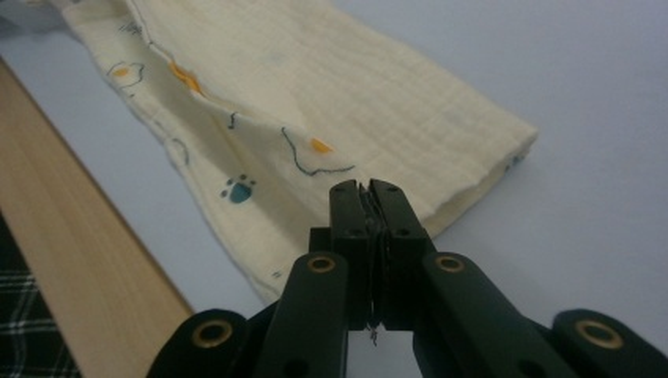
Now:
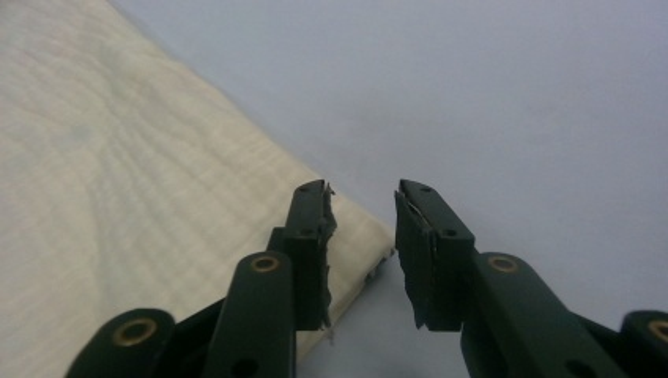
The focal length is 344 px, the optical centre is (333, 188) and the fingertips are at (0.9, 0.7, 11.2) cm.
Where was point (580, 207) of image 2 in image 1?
out of view
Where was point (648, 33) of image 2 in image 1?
out of view
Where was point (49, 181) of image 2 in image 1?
[262, 84]
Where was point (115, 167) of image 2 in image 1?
[313, 77]
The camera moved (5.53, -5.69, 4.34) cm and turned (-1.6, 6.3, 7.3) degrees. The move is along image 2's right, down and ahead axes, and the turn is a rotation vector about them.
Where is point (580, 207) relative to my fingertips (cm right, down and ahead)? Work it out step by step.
In image 1: out of view, so can't triangulate
Estimated depth ≈ 13.0 cm
Right of the camera ≈ 9.5 cm
Down from the camera ≈ 0.7 cm
From the fingertips = (right, down, depth) − fingertips = (9.5, 0.7, 13.0) − (0.9, 0.7, 11.2) = (8.6, 0.0, 1.8) cm
Between the fingers? no
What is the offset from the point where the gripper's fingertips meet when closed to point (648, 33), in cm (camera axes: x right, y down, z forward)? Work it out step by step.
In image 1: out of view, so can't triangulate
Estimated depth ≈ 17.2 cm
Right of the camera ≈ 15.9 cm
Down from the camera ≈ -7.8 cm
From the fingertips = (right, down, depth) − fingertips = (15.9, -7.8, 17.2) − (0.9, 0.7, 11.2) = (15.0, -8.5, 6.0) cm
Between the fingers? no
